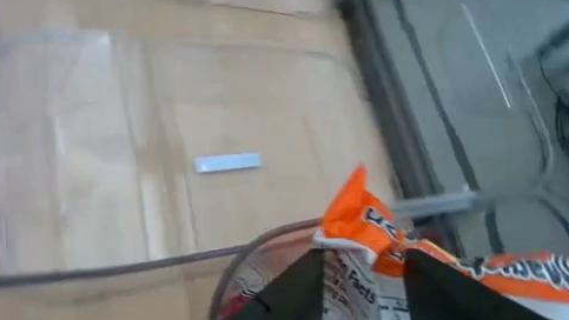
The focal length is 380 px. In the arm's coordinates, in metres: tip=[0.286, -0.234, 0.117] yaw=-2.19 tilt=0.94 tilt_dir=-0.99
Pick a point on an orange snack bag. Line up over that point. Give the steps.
Orange snack bag: at (359, 317)
Where the gripper would land: (362, 264)
Offset right in the image ≈ 0.001 m
Offset up in the image ≈ -0.014 m
Image right, in the arm's axes = (cos(yaw), sin(yaw)) = (cos(-2.19), sin(-2.19)) = (-0.580, -0.814)
Image up, in the arm's axes = (-sin(yaw), cos(yaw)) = (0.814, -0.580)
Move = offset right · image right + offset up · image up = 0.001 · (-0.580, -0.814) + (-0.014) · (0.814, -0.580) = (-0.012, 0.007) m
Target = tip + move = (0.286, -0.234) + (-0.012, 0.007) = (0.274, -0.227) m
Distance to move = √((-0.012)² + 0.007²) = 0.014 m
Lined up already (within 0.02 m)? 0.014 < 0.02, so yes
